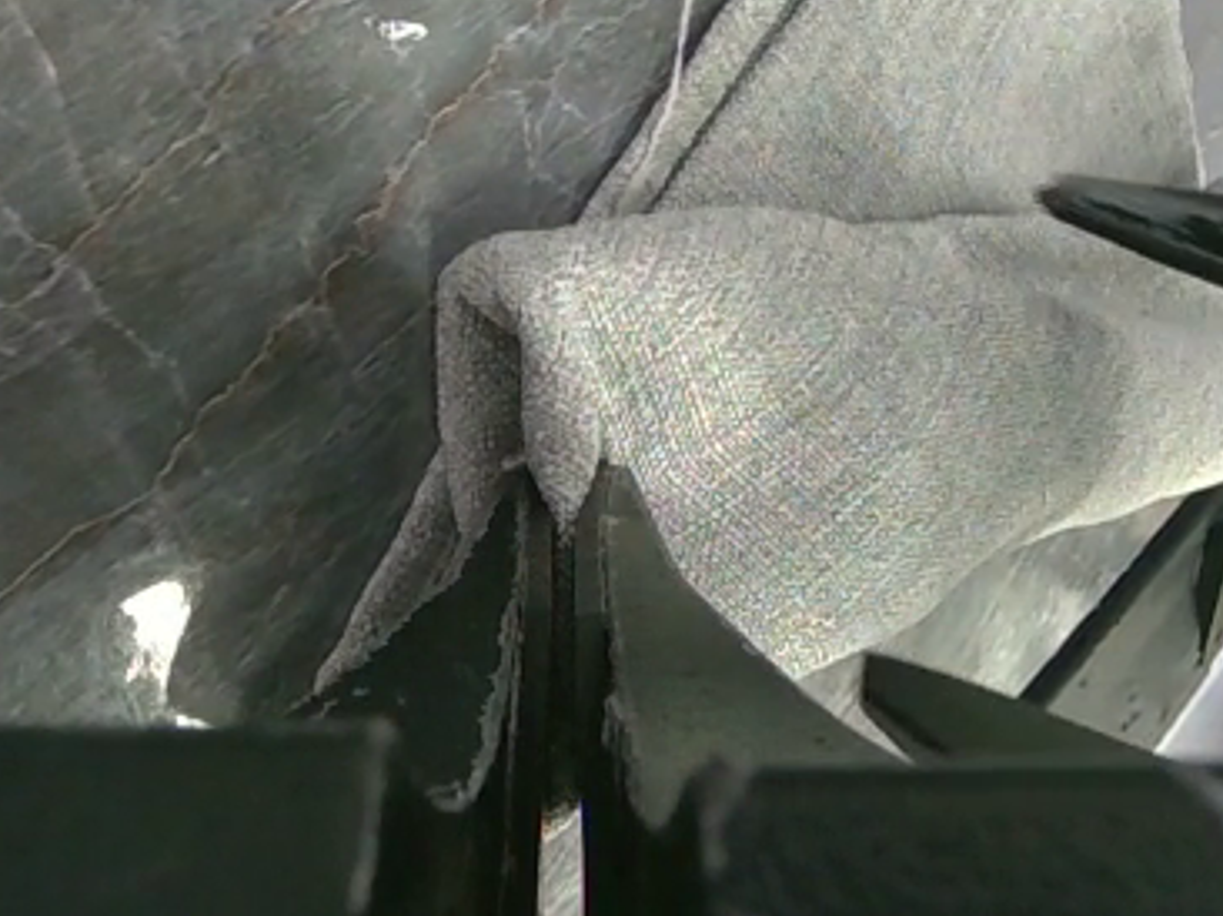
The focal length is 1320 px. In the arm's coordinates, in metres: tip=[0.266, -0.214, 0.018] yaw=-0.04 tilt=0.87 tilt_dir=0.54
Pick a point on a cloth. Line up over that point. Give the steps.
Cloth: pixel (867, 379)
Going straight down, the gripper lands at: (486, 454)
Offset right in the picture ≈ 0.046 m
Offset up in the picture ≈ 0.002 m
Picture right, in the arm's axes = (cos(yaw), sin(yaw)) = (cos(-0.04), sin(-0.04)) = (0.999, -0.040)
Picture up, in the arm's axes = (-sin(yaw), cos(yaw)) = (0.040, 0.999)
Move = offset right × picture right + offset up × picture up = 0.046 × (0.999, -0.040) + 0.002 × (0.040, 0.999) = (0.046, 0.000) m
Goal = tip + move = (0.266, -0.214) + (0.046, 0.000) = (0.312, -0.214) m
Length of the move = √(0.046² + 0.000²) = 0.046 m
Lined up to begin with (within 0.02 m)? 0.046 ≥ 0.02, so no
